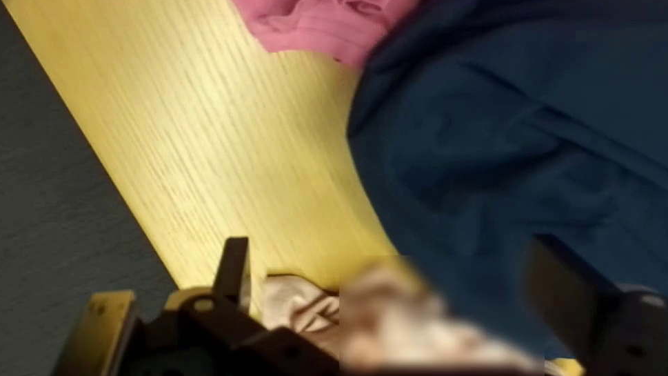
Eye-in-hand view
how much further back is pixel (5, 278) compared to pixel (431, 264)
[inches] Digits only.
38.3
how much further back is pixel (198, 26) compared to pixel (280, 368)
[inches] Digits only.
8.6
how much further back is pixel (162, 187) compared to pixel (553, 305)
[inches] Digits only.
7.9
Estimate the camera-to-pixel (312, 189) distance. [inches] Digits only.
13.4
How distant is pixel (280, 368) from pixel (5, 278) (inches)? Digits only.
58.2
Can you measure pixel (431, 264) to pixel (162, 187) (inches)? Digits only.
7.3
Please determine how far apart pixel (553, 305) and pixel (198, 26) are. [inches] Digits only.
10.0
